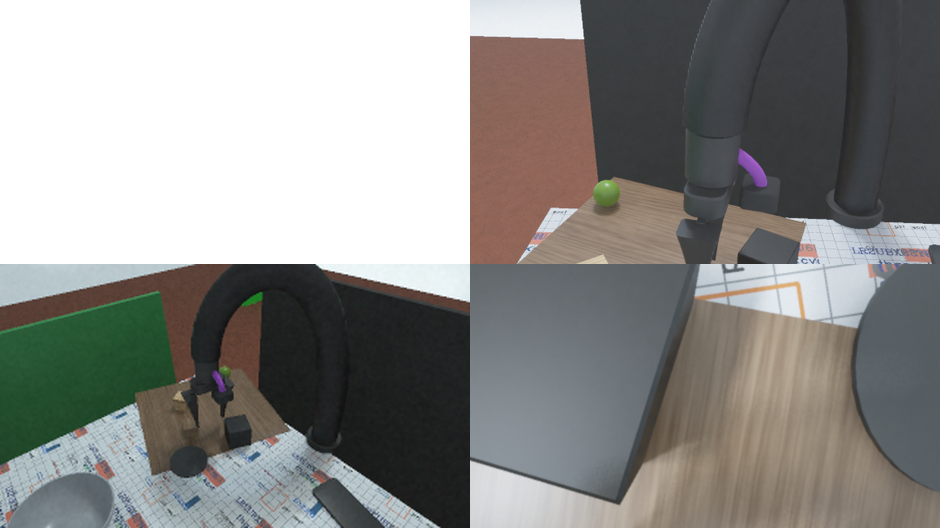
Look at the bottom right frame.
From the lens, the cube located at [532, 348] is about 8.0 centimeters away.
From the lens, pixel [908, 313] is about 14.4 centimeters away.
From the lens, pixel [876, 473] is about 14.6 centimeters away.
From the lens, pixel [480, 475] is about 13.6 centimeters away.
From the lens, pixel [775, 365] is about 14.4 centimeters away.
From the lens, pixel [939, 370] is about 14.5 centimeters away.
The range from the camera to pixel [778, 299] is 14.6 centimeters.
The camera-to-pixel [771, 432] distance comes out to 14.4 centimeters.
